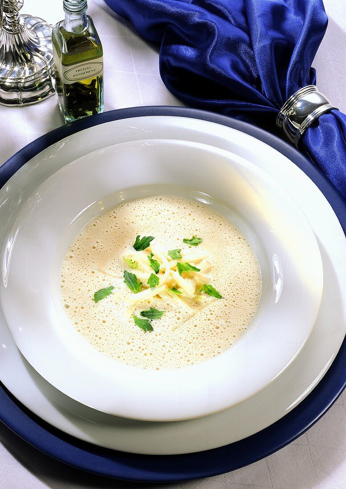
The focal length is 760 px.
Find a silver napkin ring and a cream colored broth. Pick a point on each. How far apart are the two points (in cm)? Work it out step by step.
Silver napkin ring: at (302, 112), depth ~ 64.4 cm
Cream colored broth: at (178, 320), depth ~ 54.1 cm
Offset across the image ~ 19.8 cm
Depth offset = 64.4 - 54.1 = 10.3 cm
Straight-line distance = sqrt(offset across the image**2 + depth offset**2) = sqrt(19.8**2 + 10.3**2) = 22.3 cm
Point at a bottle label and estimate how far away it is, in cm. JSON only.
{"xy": [80, 70], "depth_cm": 60.6}
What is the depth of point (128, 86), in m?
0.70
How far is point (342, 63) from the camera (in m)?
0.73
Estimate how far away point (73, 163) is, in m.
0.58
